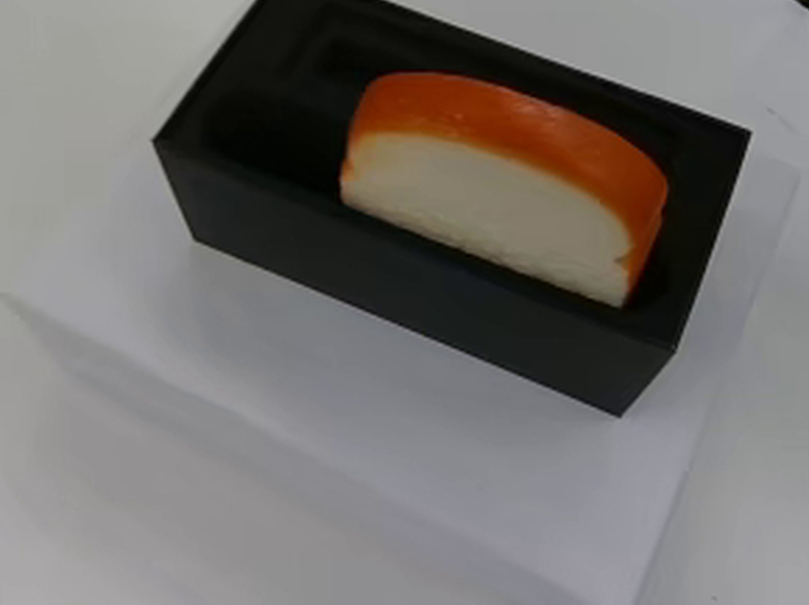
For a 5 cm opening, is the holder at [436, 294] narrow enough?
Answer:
no
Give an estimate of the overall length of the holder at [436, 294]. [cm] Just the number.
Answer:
18.9
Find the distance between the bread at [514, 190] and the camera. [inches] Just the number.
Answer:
9.7
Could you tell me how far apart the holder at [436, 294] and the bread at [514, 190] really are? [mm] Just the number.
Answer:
72
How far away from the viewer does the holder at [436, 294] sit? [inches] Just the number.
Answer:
12.1
